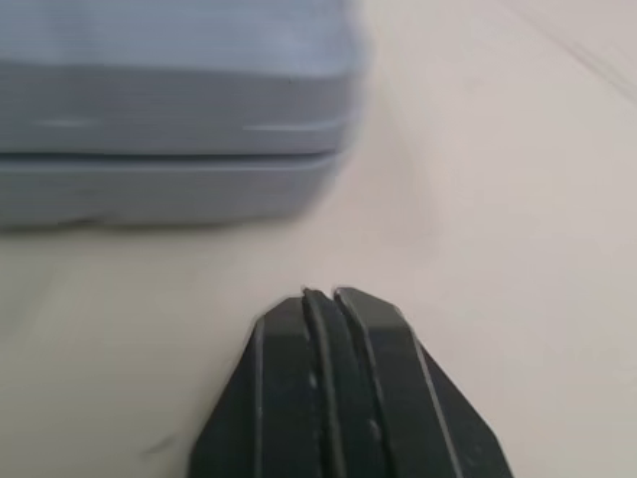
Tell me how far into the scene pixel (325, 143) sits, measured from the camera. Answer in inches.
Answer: Around 4.4 in.
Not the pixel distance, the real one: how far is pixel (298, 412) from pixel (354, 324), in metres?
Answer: roughly 0.017 m
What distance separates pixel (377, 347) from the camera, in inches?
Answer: Somewhere near 2.8 in.
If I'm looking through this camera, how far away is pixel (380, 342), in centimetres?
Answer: 7.1 cm.
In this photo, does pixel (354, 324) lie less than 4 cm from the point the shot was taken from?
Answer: no
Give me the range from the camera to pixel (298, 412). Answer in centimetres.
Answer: Roughly 6.2 cm from the viewpoint.
